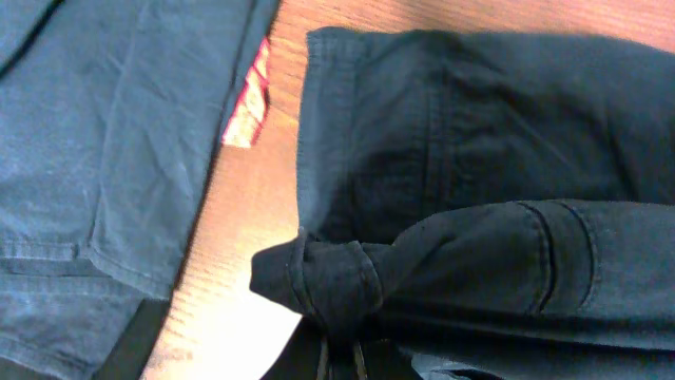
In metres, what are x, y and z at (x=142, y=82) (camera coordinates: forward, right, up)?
(0.246, -0.143, 0.078)

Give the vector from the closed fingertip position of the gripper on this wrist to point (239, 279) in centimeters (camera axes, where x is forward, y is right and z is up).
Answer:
(17.1, -7.7, -3.5)

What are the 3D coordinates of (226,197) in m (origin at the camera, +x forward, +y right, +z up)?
(0.271, -0.090, -0.006)

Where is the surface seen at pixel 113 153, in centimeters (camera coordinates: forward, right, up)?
(24.3, -16.2, 2.6)

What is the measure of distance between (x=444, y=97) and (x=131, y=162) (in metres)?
0.238

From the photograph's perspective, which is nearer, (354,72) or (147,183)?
(147,183)

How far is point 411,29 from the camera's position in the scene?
11.07 inches

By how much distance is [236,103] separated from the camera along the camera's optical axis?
268 millimetres

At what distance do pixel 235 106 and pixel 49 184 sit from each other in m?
0.149

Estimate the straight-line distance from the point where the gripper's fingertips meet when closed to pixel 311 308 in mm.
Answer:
12

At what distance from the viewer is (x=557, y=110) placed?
0.871 ft

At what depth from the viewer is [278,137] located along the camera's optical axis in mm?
275

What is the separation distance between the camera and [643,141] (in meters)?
0.260

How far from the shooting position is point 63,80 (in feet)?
0.810

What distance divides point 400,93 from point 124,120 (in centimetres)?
20.4

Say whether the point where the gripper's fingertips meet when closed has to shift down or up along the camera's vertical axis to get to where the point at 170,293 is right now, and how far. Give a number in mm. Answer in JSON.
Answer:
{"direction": "down", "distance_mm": 43}

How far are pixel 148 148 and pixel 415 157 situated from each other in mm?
197

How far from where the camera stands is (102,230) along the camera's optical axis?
0.806 ft

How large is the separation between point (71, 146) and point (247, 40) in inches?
5.99

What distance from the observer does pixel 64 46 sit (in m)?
0.246

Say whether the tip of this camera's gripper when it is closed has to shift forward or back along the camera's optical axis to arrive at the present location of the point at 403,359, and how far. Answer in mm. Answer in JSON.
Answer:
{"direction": "back", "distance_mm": 34}

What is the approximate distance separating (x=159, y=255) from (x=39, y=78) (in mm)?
156

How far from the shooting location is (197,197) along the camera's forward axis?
10.20 inches
